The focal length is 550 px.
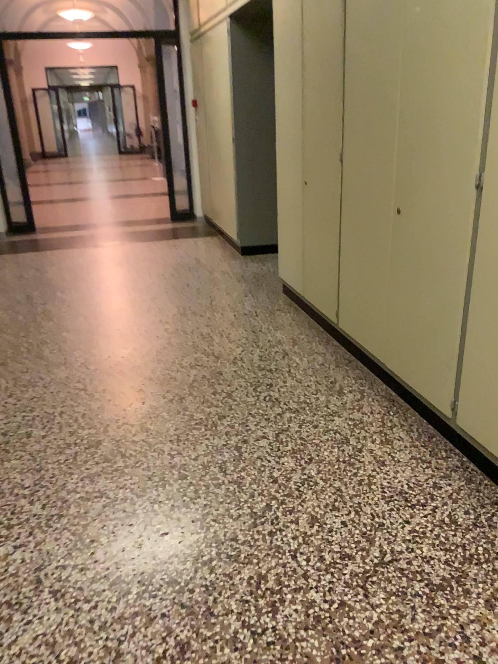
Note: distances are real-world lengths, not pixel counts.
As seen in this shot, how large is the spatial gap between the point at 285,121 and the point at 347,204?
1111 millimetres

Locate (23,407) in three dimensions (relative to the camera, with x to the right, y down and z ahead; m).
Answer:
(-1.20, 0.44, 2.94)

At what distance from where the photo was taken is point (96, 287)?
15.9 ft

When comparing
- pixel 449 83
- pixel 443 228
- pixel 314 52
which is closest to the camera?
pixel 449 83

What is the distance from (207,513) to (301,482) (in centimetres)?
41

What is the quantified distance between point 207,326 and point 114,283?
4.75 ft

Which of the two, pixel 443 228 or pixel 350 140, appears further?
pixel 350 140

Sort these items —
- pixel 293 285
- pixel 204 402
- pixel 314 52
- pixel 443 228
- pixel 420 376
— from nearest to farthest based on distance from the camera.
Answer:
pixel 443 228
pixel 420 376
pixel 204 402
pixel 314 52
pixel 293 285

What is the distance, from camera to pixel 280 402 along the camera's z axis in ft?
9.43

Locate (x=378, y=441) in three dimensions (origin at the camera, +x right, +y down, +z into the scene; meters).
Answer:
(0.59, 0.53, 2.50)

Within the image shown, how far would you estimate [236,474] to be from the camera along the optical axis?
7.66 feet

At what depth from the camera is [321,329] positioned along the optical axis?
148 inches

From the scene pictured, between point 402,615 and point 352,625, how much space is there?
155mm

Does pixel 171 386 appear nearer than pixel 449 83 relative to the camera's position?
No

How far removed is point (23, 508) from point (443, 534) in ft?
5.23

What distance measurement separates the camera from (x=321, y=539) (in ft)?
6.42

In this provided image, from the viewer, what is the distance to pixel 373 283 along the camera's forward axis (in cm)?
289

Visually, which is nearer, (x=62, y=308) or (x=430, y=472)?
(x=430, y=472)

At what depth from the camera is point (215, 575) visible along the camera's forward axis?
6.00ft

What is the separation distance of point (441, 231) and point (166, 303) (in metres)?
2.61

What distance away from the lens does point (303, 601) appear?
5.66ft

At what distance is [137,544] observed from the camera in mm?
1973

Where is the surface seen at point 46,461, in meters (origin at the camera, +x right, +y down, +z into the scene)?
(-0.90, 0.61, 2.47)
